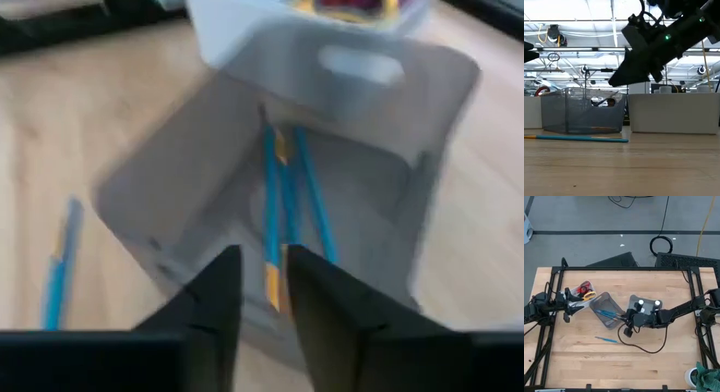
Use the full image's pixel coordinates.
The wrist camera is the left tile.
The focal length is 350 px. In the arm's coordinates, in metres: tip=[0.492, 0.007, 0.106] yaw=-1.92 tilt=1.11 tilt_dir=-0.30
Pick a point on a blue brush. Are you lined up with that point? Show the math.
Blue brush: pixel (270, 207)
Where the gripper would land if lowered straight down: (266, 365)
Offset right in the picture ≈ 0.010 m
Offset up in the picture ≈ 0.102 m
Picture right, in the arm's axes = (cos(yaw), sin(yaw)) = (cos(-1.92), sin(-1.92)) = (-0.342, -0.940)
Picture up, in the arm's axes = (-sin(yaw), cos(yaw)) = (0.940, -0.342)
Move = offset right × picture right + offset up × picture up = 0.010 × (-0.342, -0.940) + 0.102 × (0.940, -0.342) = (0.092, -0.044) m
Goal = tip + move = (0.492, 0.007) + (0.092, -0.044) = (0.584, -0.037) m
Length of the move = √(0.092² + (-0.044)²) = 0.102 m
Lined up (within 0.02 m)? 0.102 ≥ 0.02, so no
